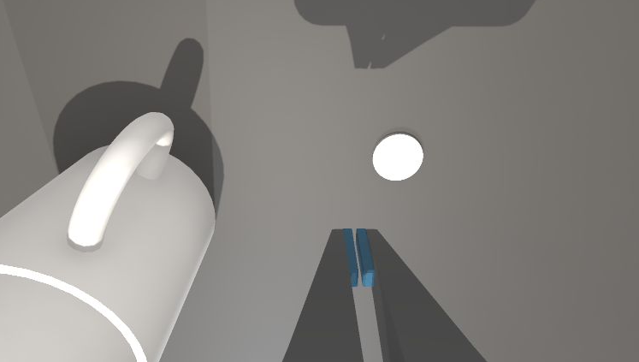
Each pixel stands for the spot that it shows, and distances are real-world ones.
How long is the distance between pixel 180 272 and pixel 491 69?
15.6cm

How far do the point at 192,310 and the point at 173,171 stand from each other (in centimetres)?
9.8

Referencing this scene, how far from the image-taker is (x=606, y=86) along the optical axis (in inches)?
7.00

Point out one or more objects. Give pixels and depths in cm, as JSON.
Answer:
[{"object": "mug", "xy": [104, 273], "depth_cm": 12.1}, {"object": "coin", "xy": [397, 157], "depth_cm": 19.1}]

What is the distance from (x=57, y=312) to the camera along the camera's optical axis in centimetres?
17.7

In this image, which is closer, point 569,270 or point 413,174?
point 413,174

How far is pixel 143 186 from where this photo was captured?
0.163 metres

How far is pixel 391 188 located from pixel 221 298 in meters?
0.119

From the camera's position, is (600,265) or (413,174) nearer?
(413,174)

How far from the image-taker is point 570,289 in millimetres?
230

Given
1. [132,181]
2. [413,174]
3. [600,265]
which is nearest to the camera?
[132,181]

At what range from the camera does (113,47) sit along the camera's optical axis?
17.1 cm

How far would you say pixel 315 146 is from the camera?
0.191m

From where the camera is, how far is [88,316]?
0.184 m

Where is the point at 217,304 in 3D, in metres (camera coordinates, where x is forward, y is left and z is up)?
(0.235, 0.060, -0.073)

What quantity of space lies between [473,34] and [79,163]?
0.179m

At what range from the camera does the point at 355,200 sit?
20.4 cm

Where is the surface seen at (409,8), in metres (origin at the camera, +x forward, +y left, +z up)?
(0.164, -0.037, 0.071)
